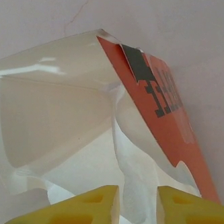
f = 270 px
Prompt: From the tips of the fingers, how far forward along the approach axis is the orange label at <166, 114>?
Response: About 0.031 m.

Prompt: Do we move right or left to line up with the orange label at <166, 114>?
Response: Right.

